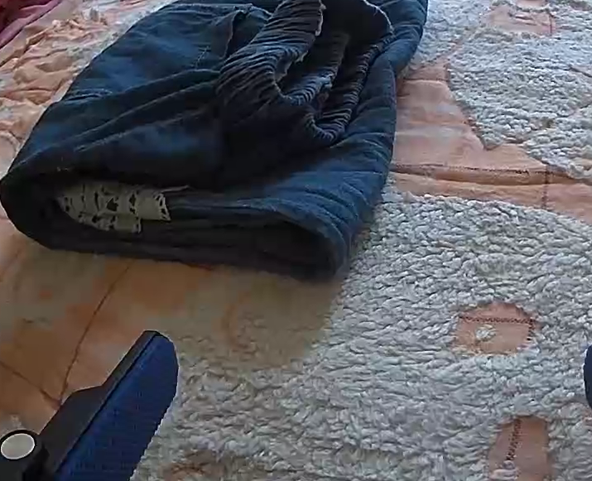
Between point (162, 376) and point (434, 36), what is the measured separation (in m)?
0.269

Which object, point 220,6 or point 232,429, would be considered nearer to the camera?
point 232,429

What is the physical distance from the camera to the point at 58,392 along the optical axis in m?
0.181

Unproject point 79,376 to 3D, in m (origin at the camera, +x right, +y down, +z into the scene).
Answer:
(-0.086, 0.053, 0.182)

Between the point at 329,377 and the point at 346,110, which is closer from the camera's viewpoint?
the point at 329,377

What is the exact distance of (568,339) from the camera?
13.8 centimetres

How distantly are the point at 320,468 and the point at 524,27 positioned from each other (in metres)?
0.286

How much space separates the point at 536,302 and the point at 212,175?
134 mm

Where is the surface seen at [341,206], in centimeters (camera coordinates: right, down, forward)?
(1.6, -1.2, 17.6)

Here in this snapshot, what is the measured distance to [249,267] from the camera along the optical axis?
7.71 inches

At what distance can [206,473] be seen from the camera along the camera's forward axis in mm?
145

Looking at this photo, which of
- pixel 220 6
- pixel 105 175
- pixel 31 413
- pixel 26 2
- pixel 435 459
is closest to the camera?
pixel 435 459

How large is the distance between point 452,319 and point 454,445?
4.5 cm

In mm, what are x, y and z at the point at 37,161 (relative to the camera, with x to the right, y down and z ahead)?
(-113, -31, 197)

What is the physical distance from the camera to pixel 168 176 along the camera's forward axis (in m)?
0.205

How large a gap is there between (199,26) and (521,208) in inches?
8.10

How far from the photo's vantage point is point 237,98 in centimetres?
19.8

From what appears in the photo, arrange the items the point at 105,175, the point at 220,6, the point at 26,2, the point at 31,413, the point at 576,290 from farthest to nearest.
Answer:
the point at 26,2
the point at 220,6
the point at 105,175
the point at 31,413
the point at 576,290

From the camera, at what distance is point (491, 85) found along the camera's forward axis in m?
0.246

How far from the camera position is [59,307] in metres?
0.208

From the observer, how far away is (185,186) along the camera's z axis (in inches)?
8.32

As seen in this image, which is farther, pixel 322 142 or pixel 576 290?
pixel 322 142

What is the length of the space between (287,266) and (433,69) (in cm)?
15.8
